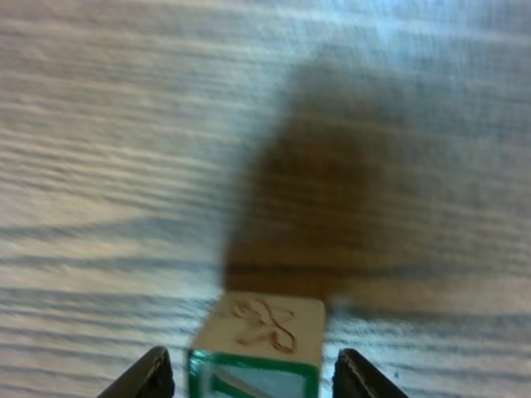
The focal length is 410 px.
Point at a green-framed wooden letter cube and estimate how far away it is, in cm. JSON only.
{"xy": [256, 347], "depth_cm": 9.0}
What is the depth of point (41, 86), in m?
0.112
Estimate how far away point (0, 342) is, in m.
0.141
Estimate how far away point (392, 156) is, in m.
0.098
